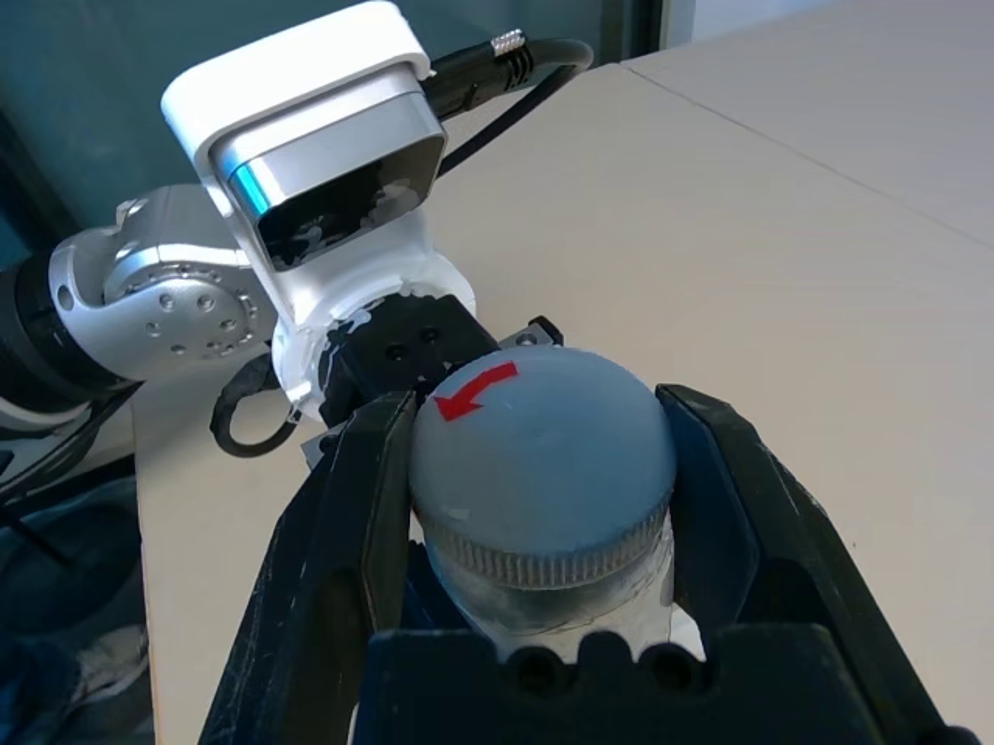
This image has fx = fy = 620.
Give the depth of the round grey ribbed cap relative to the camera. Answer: 11.2 centimeters
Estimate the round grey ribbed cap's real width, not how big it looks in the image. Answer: 4.8 centimeters
